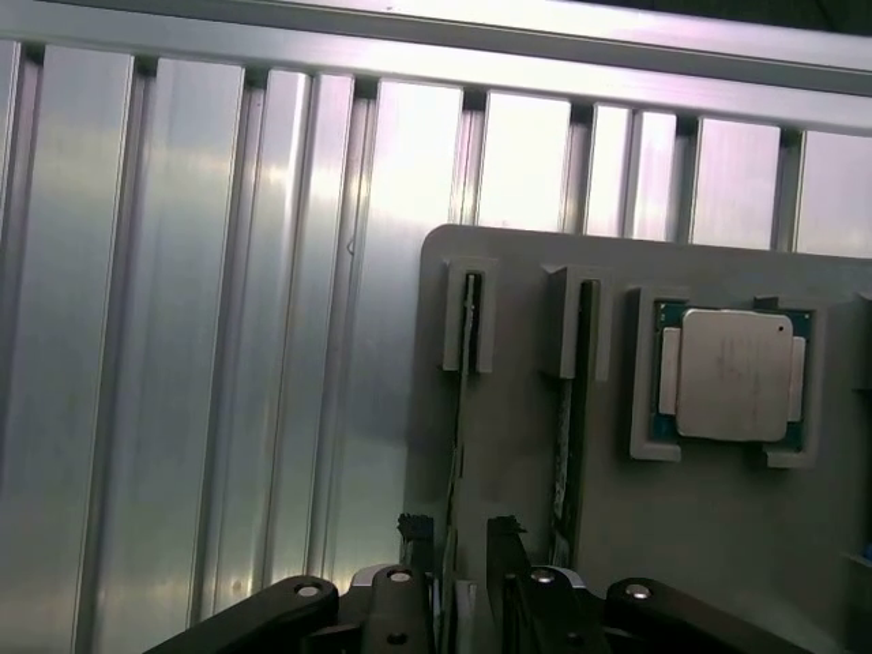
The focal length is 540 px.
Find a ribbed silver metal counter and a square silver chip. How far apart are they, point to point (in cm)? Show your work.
Ribbed silver metal counter: pixel (205, 339), depth ≈ 19.1 cm
Square silver chip: pixel (736, 375), depth ≈ 17.6 cm
Difference across the image ≈ 18.2 cm
Depth difference = 19.1 - 17.6 = 1.5 cm
Total distance = √(difference across the image² + depth difference²) = √(18.2² + 1.5²) = 18.3 cm
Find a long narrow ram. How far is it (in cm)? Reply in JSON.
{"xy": [470, 329], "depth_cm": 16.6}
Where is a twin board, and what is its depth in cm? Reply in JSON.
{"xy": [585, 354], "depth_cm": 16.4}
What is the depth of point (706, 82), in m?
0.199
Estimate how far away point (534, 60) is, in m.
0.197
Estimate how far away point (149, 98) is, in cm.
19.2
